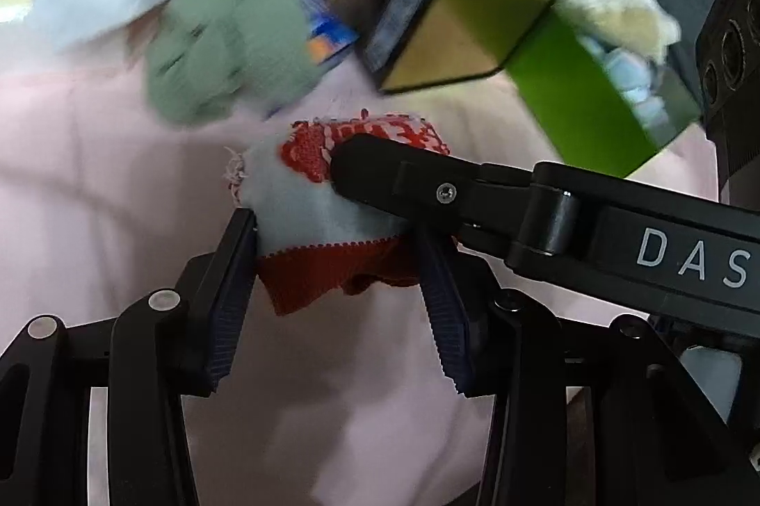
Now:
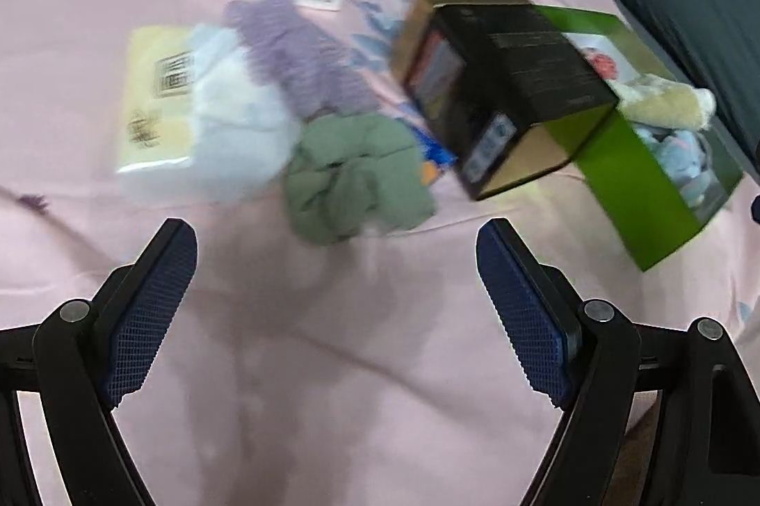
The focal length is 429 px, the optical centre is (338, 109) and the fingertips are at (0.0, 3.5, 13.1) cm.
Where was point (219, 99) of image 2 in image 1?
out of view
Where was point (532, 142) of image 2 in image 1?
[447, 18]
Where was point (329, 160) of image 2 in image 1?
[195, 24]
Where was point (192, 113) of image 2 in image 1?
out of view
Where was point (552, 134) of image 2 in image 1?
[473, 18]
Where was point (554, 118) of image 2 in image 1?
out of view
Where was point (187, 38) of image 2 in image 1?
out of view
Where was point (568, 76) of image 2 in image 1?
out of view
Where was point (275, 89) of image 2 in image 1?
out of view
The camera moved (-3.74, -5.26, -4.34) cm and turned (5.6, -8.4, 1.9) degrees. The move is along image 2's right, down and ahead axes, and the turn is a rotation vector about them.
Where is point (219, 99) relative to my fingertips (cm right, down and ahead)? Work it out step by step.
In image 1: out of view, so can't triangulate
Estimated depth ≈ 25.0 cm
Right of the camera ≈ -7.1 cm
Down from the camera ≈ -0.6 cm
Offset = (right, down, depth) - fingertips = (-7.1, -0.6, 25.0) - (0.0, 3.5, 13.1) = (-7.1, -4.1, 11.9) cm
Would the fingertips close on that exact spot? no
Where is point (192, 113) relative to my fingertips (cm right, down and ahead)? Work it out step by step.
In image 1: out of view, so can't triangulate
Estimated depth ≈ 23.4 cm
Right of the camera ≈ -8.3 cm
Down from the camera ≈ 0.3 cm
Offset = (right, down, depth) - fingertips = (-8.3, 0.3, 23.4) - (0.0, 3.5, 13.1) = (-8.3, -3.2, 10.3) cm
Would the fingertips close on that exact spot? no
